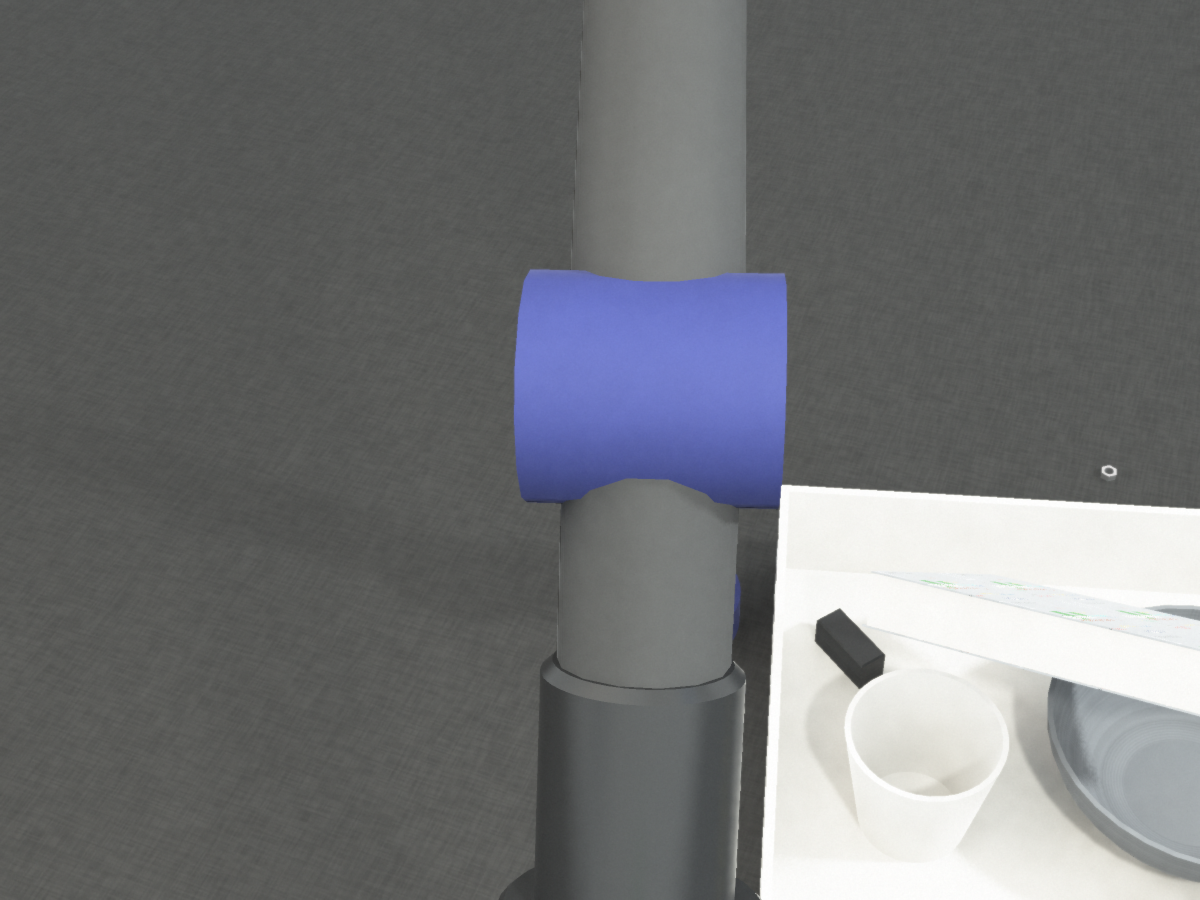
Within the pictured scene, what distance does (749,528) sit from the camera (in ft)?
3.55

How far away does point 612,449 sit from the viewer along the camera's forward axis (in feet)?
1.24

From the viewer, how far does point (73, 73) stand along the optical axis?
1.52 meters

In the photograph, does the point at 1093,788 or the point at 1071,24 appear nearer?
the point at 1093,788

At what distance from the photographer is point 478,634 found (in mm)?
1025

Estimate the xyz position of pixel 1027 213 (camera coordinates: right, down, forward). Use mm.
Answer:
(349, -193, 1321)

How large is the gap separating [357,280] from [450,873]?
54.4 centimetres

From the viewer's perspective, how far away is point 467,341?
48.40 inches

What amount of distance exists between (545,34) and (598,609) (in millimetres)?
1235

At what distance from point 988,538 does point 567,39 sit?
0.74 m

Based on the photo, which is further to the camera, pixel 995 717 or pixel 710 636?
pixel 995 717

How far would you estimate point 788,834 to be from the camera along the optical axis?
91.1 centimetres

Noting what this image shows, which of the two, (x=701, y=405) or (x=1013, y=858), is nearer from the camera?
(x=701, y=405)

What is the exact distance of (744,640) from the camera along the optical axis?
1015 mm

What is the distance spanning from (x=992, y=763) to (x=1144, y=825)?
0.355ft

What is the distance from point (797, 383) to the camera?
46.60 inches

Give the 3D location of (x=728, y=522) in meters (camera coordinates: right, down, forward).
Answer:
(0.031, 0.018, 0.396)
